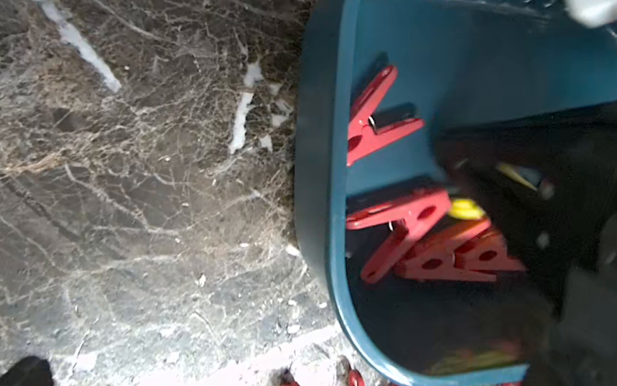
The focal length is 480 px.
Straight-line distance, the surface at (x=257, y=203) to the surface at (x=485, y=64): 0.139 meters.
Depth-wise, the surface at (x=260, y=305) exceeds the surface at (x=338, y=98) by 0.072 meters.
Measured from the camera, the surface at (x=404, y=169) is 0.243 meters away.
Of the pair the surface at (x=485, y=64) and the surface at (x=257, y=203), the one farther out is the surface at (x=485, y=64).
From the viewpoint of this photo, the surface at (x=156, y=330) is 0.211 meters away.
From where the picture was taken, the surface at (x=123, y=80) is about 0.188 meters away.
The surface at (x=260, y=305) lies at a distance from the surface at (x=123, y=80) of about 0.110 meters.
